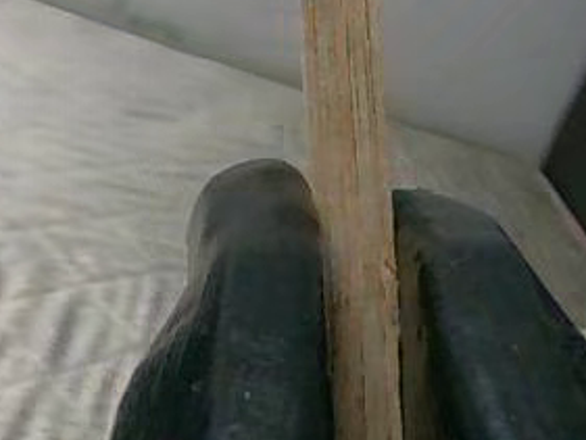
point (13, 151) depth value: 93 centimeters
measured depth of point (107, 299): 77 centimeters
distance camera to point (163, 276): 83 centimeters
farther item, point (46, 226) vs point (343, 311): point (46, 226)
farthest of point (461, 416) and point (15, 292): point (15, 292)
